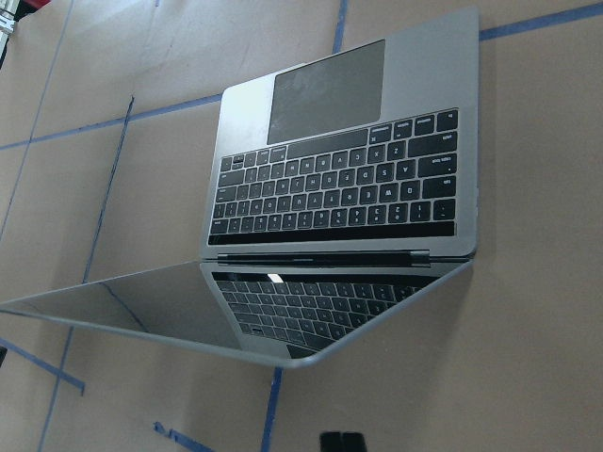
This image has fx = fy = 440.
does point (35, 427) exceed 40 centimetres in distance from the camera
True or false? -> true
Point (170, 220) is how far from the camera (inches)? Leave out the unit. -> 21.9
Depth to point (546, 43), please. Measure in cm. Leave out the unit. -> 32.5
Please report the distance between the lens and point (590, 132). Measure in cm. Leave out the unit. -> 29.3
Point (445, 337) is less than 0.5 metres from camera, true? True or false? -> true
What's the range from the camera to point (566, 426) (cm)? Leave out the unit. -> 26.0
